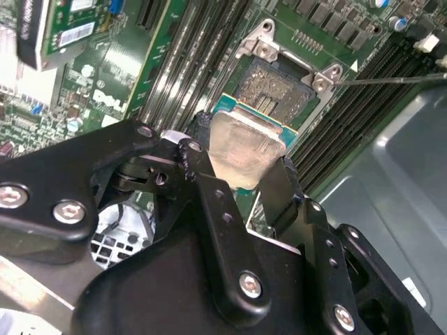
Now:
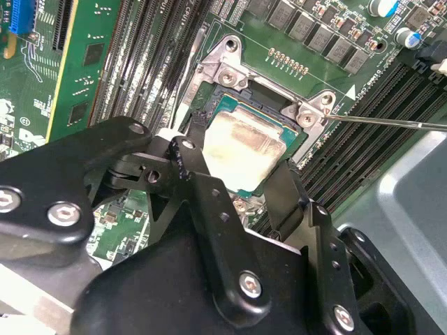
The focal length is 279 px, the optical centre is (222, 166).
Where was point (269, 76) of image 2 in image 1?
[293, 51]
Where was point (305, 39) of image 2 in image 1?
[322, 23]
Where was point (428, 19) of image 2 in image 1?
[411, 10]
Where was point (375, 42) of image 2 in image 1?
[373, 27]
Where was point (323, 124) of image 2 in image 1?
[332, 90]
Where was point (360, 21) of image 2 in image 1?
[362, 10]
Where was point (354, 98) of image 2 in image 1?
[356, 70]
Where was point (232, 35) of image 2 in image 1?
[268, 19]
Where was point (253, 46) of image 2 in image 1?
[283, 27]
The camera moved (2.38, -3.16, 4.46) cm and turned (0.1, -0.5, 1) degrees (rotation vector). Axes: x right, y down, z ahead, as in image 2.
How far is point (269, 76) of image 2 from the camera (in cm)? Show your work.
Same point in image 1: (293, 51)
Lens distortion: small
Without the rotation = (293, 51) rotated by (-0.1, 0.5, -1) degrees = (294, 50)
Disparity in y = 50 - 76 = -26 px
Pixels from centre = 50 - 166 = -116 px
Depth = (focal length * move down - pixels from centre * move ahead) / disparity = (279 * (-3.16) - (-116) * 4.46) / (-26) = (-881.64 - (-517.36)) / (-26) = -364.28 / (-26) = 14.0 cm
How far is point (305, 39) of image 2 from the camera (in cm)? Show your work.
Same point in image 1: (322, 23)
Lens distortion: small
Without the rotation = (322, 23) rotated by (-0.1, 0.5, -1) degrees = (322, 21)
Disparity in y = 21 - 39 = -18 px
Pixels from centre = 21 - 166 = -145 px
Depth = (focal length * move down - pixels from centre * move ahead) / disparity = (279 * (-3.16) - (-145) * 4.46) / (-18) = (-881.64 - (-646.7)) / (-18) = -234.94 / (-18) = 13.1 cm
